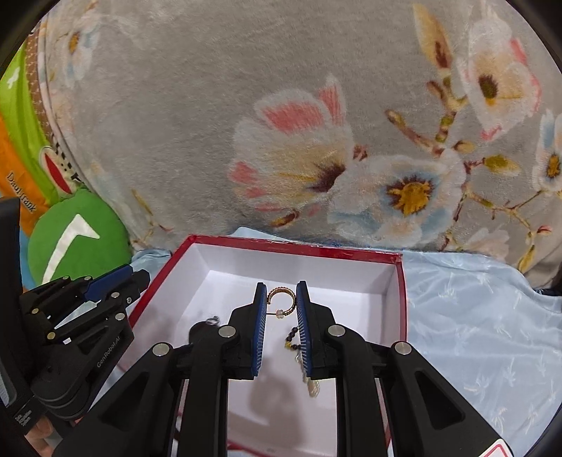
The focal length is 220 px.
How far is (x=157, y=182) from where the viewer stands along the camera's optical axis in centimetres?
33.3

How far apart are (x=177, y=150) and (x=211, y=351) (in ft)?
1.007

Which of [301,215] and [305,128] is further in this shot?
[301,215]

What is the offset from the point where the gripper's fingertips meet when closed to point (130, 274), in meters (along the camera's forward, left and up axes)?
(0.027, 0.134, 0.003)

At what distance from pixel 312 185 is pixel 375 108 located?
13.4 cm

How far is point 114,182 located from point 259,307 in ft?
1.490

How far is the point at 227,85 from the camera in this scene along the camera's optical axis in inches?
8.00

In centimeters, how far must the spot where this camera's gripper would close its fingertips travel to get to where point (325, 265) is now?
17.0

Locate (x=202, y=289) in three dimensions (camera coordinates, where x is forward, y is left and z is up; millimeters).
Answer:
(367, 143, -95)

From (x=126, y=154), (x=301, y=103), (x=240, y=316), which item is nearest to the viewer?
(x=240, y=316)

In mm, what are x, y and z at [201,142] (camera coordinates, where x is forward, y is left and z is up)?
(268, 112, 129)

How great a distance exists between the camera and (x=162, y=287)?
0.953 feet

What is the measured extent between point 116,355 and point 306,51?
288 millimetres

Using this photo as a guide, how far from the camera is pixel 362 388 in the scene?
4.6 cm

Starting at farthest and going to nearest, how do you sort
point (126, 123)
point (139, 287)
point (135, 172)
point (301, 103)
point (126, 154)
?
point (135, 172) > point (126, 154) > point (126, 123) > point (301, 103) > point (139, 287)

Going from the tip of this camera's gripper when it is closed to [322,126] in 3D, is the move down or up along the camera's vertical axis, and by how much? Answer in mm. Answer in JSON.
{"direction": "up", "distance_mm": 162}

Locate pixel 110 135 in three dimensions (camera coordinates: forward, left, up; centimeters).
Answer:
(26.8, 30.8, 18.0)

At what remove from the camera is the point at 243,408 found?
0.205 metres

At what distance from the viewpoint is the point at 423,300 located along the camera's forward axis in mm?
265

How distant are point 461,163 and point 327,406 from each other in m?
0.349

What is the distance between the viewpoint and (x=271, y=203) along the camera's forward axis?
328 millimetres

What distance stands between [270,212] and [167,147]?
19.5cm

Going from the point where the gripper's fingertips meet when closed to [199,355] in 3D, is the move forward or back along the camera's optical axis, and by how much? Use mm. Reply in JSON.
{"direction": "back", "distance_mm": 69}

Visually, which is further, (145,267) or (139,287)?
(145,267)

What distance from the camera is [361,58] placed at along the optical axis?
156 millimetres

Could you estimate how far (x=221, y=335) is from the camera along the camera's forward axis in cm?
7.2
